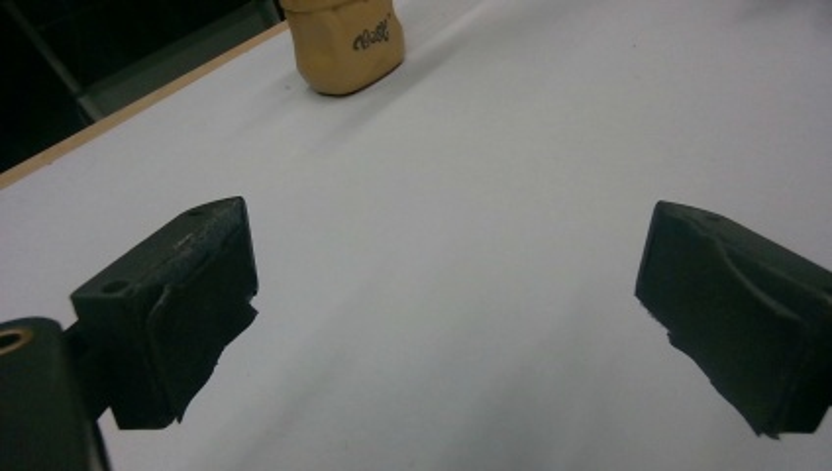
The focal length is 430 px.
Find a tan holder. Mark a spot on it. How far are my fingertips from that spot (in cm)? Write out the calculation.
Where the fingertips would meet: pixel (454, 243), depth ~ 11.2 cm
Tan holder: pixel (348, 36), depth ~ 28.7 cm
Forward = object depth - fingertip depth = 28.7 - 11.2 = 17.5 cm
Right of the fingertips ~ -5.6 cm
Down from the fingertips ~ -13.7 cm
Total distance = sqrt(forward**2 + right**2 + down**2) = sqrt(17.5**2 + (-5.6)**2 + (-13.7)**2) = 22.9 cm
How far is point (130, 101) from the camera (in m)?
1.44
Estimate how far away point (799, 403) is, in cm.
6.1
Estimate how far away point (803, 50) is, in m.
0.24
